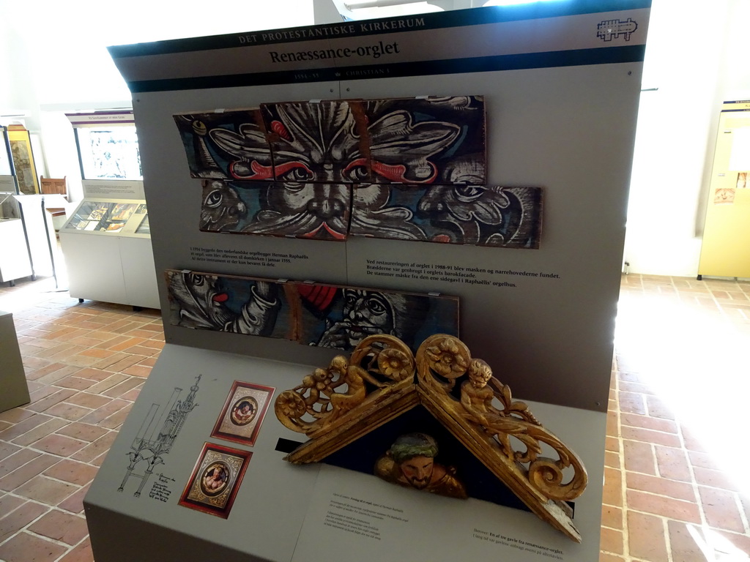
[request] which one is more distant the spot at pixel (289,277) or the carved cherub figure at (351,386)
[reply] The spot at pixel (289,277) is further away.
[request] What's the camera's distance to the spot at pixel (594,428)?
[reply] Roughly 168.9 cm from the viewpoint.
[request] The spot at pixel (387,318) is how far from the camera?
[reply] I'd say 183.2 cm.
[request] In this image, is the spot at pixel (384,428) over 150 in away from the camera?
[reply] no
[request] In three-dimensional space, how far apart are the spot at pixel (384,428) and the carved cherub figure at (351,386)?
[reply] About 14.9 cm, straight-line.
